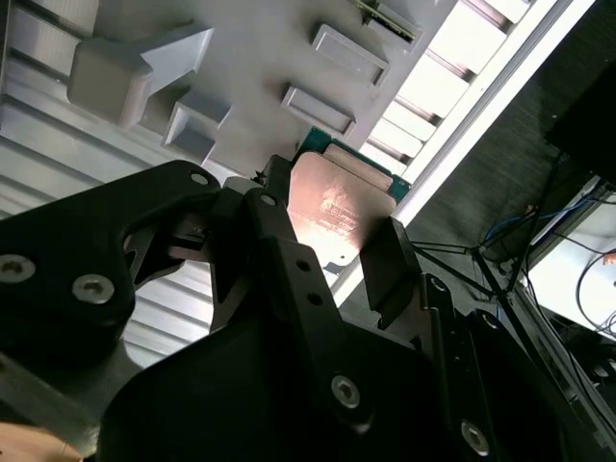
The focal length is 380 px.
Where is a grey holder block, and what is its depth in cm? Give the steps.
Location: (351, 57)
Edge pixels: (316, 34), (384, 77)
Span in the image = √((384 - 316)² + (77 - 34)²) = 80 px
True span ≈ 5.7 cm
Depth = focal length · true span / span in the image = 380 · 5.7 / 80 = 27.1 cm
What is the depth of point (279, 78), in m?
0.288
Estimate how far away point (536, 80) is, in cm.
106.3
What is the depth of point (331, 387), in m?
0.061
